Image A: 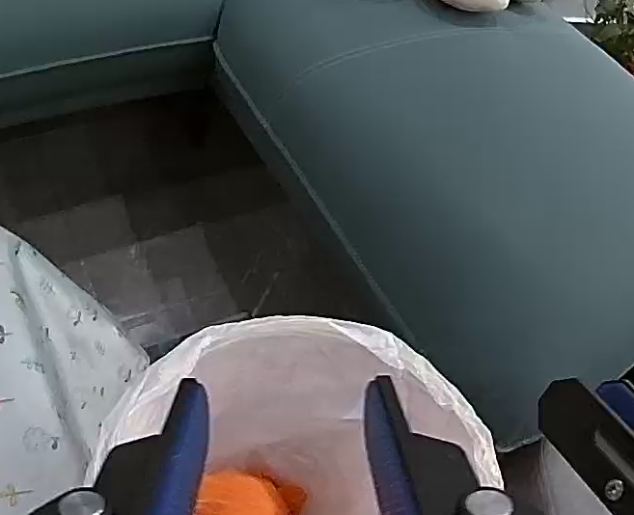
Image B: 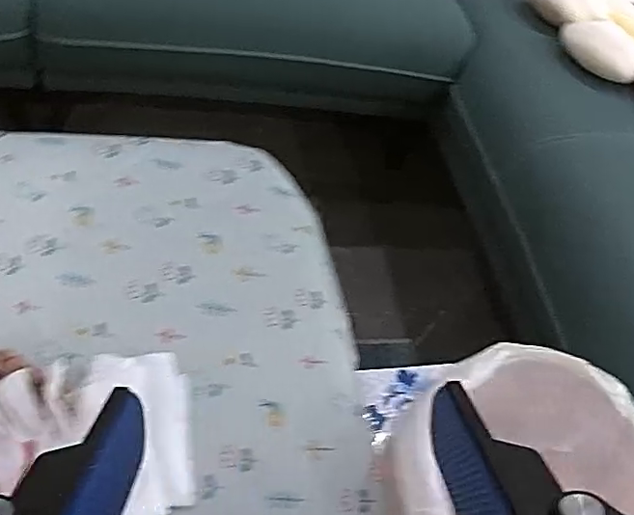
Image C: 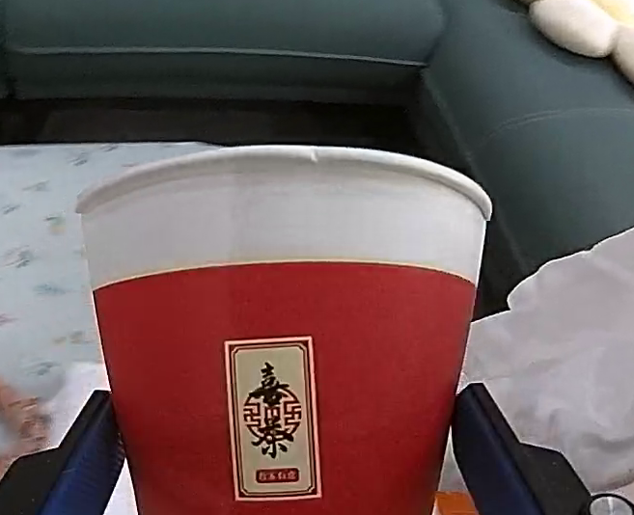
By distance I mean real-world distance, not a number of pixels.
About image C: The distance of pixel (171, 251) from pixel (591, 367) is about 10.4 centimeters.
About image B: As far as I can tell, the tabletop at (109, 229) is 41.1 centimeters from the camera.
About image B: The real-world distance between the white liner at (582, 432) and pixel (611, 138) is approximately 51.8 centimeters.
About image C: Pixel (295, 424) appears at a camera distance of 9.3 centimeters.
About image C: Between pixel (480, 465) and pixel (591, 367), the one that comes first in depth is pixel (480, 465).
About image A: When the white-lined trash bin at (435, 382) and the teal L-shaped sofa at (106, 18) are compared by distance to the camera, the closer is the white-lined trash bin.
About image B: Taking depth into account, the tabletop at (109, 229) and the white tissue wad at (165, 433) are 16.0 centimeters apart.
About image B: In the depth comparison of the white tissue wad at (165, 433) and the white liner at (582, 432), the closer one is the white tissue wad.
